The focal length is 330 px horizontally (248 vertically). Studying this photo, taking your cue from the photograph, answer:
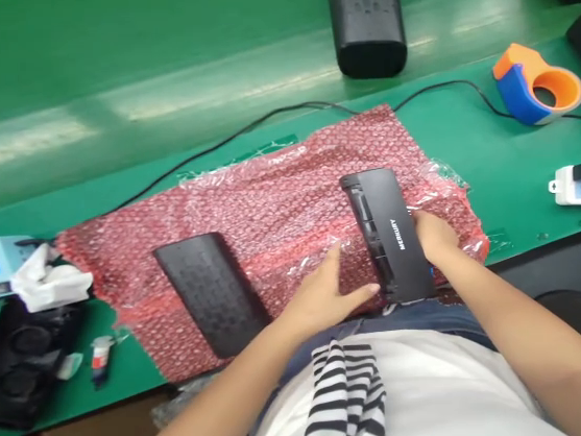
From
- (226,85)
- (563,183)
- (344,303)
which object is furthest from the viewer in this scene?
(226,85)

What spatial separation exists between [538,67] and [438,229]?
337 millimetres

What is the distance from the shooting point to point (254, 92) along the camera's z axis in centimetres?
54.2

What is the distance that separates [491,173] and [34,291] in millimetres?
661

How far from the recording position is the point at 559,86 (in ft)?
1.29

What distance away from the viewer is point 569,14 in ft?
1.23

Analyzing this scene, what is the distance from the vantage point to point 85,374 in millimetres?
604

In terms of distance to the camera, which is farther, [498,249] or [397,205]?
[498,249]

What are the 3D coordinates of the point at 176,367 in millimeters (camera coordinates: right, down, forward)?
(-158, 296, 566)

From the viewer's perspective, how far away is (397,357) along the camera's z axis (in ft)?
0.97

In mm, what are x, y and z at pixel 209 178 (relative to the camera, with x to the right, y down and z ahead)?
(-108, -76, 549)

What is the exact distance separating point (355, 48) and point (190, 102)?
0.27 m

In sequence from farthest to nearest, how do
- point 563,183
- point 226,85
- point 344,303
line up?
point 226,85, point 563,183, point 344,303

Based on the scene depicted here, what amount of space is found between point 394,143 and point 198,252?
350mm

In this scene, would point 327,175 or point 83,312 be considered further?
point 83,312

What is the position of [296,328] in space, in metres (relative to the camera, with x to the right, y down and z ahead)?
(0.008, 0.147, 0.343)

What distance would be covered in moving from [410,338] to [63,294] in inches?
18.75

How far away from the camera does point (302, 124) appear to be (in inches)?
20.48

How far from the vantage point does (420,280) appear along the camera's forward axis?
38.4 cm

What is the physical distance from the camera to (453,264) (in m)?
0.35

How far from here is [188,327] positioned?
560 mm

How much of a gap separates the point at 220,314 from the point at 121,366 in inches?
7.76
